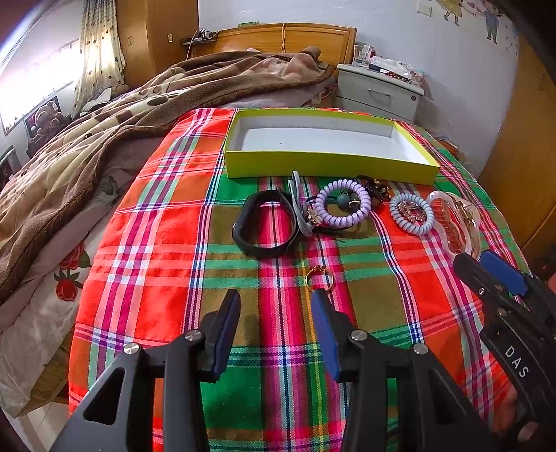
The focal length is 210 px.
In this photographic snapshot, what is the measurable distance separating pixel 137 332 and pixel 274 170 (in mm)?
202

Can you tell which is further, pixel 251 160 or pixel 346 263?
pixel 251 160

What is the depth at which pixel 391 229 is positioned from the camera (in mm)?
184

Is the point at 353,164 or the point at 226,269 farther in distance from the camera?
the point at 353,164

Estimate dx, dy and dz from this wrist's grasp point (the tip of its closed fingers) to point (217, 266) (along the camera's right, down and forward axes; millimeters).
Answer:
(-44, -14, 30)

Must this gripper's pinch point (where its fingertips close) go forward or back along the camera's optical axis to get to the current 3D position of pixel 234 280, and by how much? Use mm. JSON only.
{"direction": "forward", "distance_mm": 24}

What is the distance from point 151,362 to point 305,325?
0.099 metres

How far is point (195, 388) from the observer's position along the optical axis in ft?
0.170

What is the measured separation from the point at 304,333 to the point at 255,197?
0.385ft

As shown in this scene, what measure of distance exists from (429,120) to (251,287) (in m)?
1.305

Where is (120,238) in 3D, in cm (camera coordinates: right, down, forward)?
(-15.4, 0.0, 17.2)

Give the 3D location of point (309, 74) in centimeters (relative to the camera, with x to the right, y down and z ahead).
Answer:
(14.4, -68.0, 68.3)

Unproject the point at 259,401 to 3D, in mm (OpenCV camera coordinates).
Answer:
(-9, 96, 100)

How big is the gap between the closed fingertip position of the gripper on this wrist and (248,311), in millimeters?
24

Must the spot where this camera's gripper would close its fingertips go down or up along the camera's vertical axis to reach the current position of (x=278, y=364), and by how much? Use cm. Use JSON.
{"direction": "down", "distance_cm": 4.3}

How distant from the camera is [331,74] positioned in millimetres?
707

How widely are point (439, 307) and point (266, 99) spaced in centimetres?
65.4

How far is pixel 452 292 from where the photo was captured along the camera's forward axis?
0.461 ft

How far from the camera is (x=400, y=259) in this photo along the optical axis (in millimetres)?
165

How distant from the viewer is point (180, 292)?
0.475 feet

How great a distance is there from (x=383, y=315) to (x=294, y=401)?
87 millimetres

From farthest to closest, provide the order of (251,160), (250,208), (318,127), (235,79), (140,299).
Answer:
(235,79) > (318,127) > (251,160) > (250,208) > (140,299)

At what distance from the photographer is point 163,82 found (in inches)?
34.42

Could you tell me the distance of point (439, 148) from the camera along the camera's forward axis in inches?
12.95

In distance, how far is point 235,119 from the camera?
0.907 ft

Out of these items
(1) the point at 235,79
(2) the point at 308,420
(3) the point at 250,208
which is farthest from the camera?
(1) the point at 235,79

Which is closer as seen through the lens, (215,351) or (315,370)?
(215,351)
